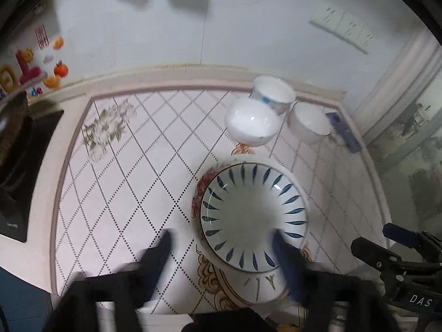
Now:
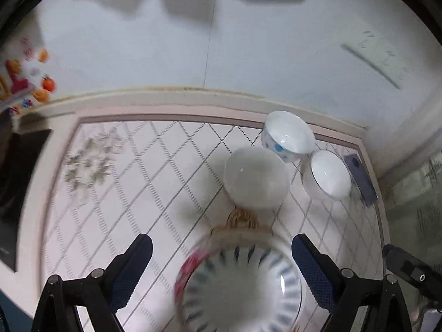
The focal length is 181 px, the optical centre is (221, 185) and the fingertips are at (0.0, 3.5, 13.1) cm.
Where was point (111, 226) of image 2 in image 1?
[128, 171]
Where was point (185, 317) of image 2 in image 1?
[204, 231]
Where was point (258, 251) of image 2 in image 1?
[261, 170]
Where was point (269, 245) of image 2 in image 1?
[269, 166]
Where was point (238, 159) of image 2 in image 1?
[235, 106]
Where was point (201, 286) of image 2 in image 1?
[216, 201]
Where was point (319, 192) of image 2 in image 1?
[305, 135]
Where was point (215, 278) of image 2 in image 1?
[227, 193]
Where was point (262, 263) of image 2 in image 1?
[266, 181]
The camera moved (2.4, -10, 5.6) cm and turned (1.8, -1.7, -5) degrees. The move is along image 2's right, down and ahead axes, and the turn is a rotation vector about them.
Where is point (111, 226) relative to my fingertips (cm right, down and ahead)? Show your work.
Match in image 1: (128, 171)
Lens distortion: too large to triangulate
Estimated depth: about 25.3 cm
Right of the camera: about -18.4 cm
Down from the camera: about 6.8 cm
From the fingertips = (right, down, depth) - fingertips = (-18.4, 6.8, 25.3) - (0.0, 3.5, 13.1) = (-18.4, 3.3, 12.2) cm
Between the fingers? no
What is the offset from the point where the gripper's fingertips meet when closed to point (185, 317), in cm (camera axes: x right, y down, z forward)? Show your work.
Match in image 1: (204, 231)
Lens distortion: too large to triangulate
Estimated depth: about 18.6 cm
Right of the camera: about -4.7 cm
Down from the camera: about 17.3 cm
From the fingertips = (right, down, depth) - fingertips = (-4.7, 17.3, 18.6) - (0.0, 3.5, 13.1) = (-4.7, 13.8, 5.5) cm
Between the fingers? no
